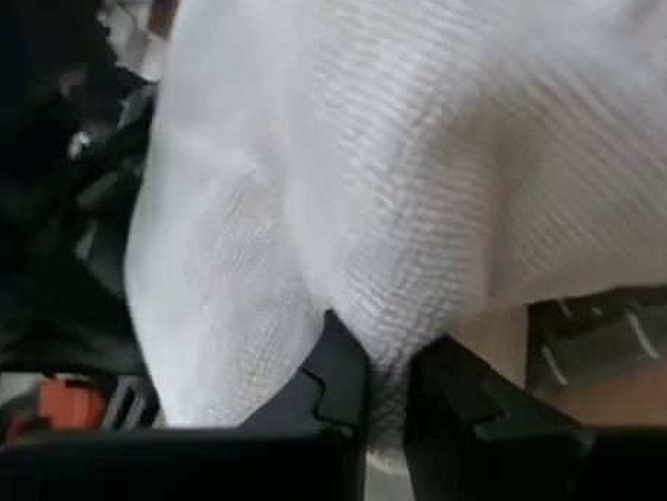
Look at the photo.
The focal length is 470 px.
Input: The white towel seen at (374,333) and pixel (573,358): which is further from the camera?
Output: I'd go with pixel (573,358).
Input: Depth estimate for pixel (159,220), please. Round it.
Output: The camera is 15 cm from pixel (159,220).
